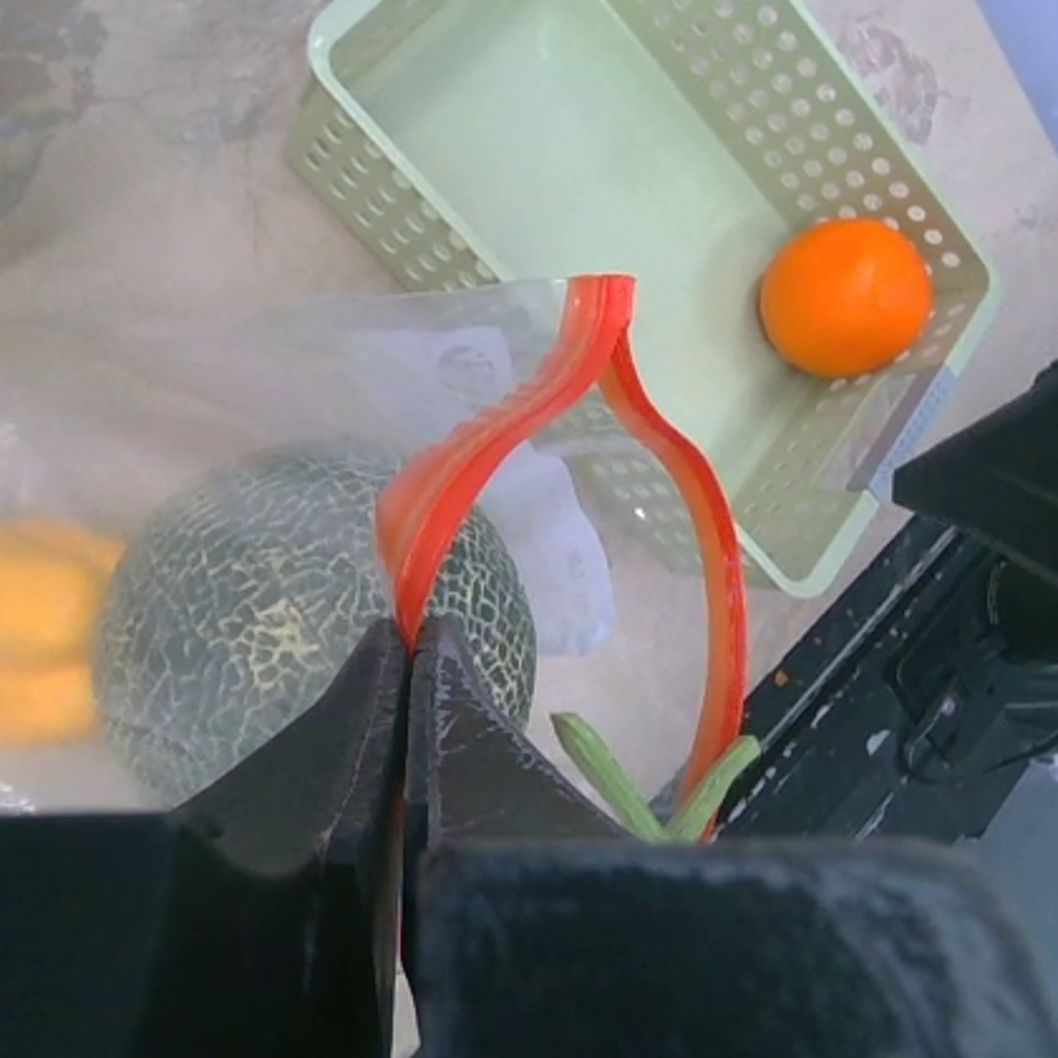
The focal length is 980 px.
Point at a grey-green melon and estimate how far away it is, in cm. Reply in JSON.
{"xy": [245, 590], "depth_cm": 22.3}
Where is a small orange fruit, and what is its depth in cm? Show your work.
Location: (845, 298)
Opposite edges: (785, 357), (905, 238)
Span in pixels = sqrt((905 - 785)^2 + (357 - 238)^2) = 169 px
True span ≈ 7.7 cm
Distance from the camera = focal length * true span / span in pixels = 980 * 7.7 / 169 = 44.7 cm
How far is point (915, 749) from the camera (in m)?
0.519
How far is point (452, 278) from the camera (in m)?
0.386
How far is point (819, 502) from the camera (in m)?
0.436
